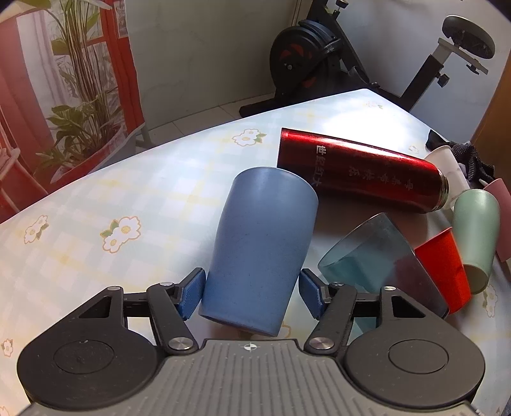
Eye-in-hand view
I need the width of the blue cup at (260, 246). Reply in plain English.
5.6 cm, roughly.
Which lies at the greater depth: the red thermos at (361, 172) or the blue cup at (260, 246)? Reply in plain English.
The red thermos is farther.
